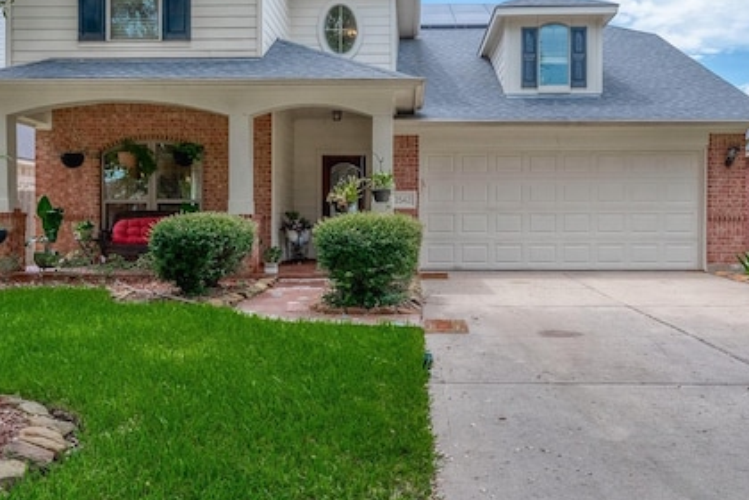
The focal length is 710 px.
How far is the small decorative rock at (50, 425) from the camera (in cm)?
399.4
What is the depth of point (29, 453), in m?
3.50
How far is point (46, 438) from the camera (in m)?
3.72
